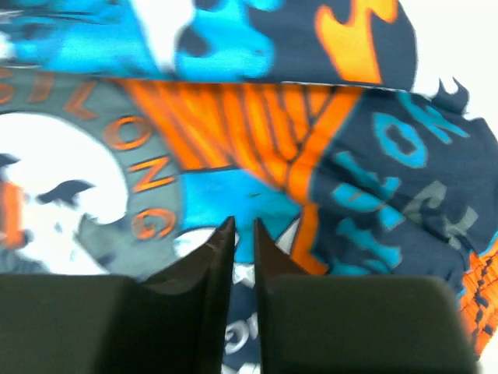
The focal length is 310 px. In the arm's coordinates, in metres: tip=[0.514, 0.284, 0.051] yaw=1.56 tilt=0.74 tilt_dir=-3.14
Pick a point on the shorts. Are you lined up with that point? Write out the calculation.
Shorts: pixel (257, 132)
Spot straight below the gripper: (246, 214)
Offset right in the image ~ 0.007 m
Offset up in the image ~ 0.043 m
Image right, in the arm's axes = (cos(yaw), sin(yaw)) = (cos(1.56), sin(1.56)) = (0.011, 1.000)
Image up, in the arm's axes = (-sin(yaw), cos(yaw)) = (-1.000, 0.011)
Move = offset right * image right + offset up * image up = 0.007 * (0.011, 1.000) + 0.043 * (-1.000, 0.011) = (-0.043, 0.007) m
New position = tip + move = (0.514, 0.284) + (-0.043, 0.007) = (0.471, 0.291) m
Length of the move = sqrt((-0.043)**2 + 0.007**2) = 0.044 m
Lined up (within 0.02 m)? 0.044 >= 0.02, so no
